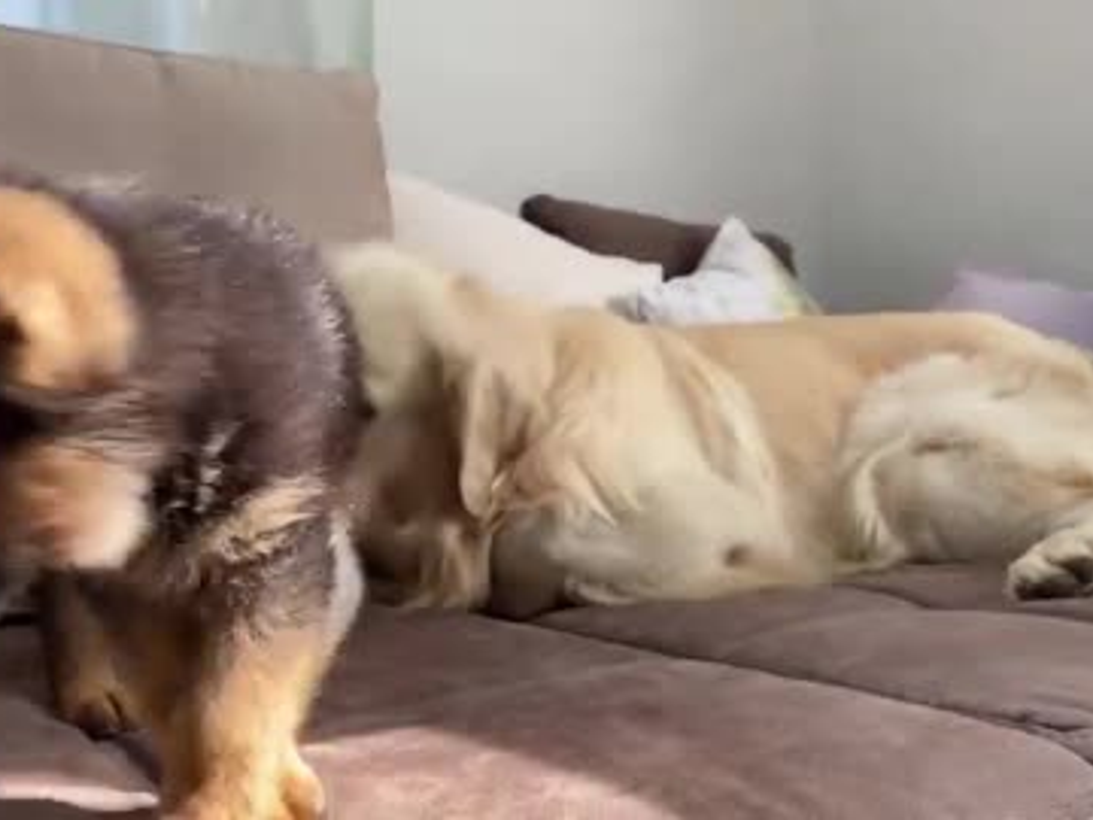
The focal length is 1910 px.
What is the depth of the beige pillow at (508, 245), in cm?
239.5
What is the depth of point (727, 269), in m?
2.771
